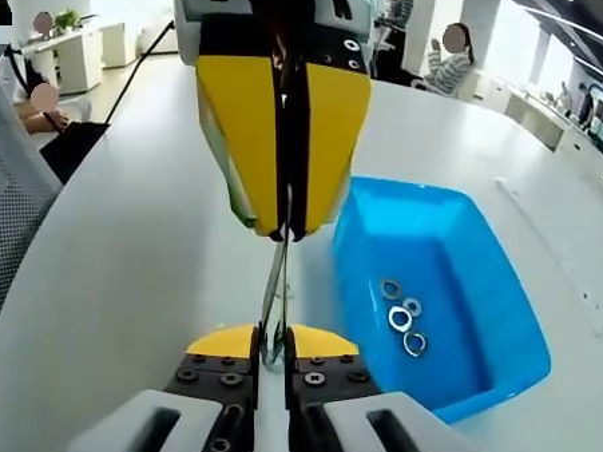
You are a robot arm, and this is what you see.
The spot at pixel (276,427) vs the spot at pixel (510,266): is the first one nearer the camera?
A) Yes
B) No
A
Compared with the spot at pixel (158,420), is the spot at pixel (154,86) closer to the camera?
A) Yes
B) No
B
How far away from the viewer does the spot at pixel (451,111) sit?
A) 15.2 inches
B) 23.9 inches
B
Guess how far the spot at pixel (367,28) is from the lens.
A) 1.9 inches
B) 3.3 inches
B
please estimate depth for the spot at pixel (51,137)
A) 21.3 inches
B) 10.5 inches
A
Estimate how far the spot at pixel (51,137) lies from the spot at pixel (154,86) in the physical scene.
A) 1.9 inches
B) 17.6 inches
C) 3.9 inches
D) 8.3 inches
B
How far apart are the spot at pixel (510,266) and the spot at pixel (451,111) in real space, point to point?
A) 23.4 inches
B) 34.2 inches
A
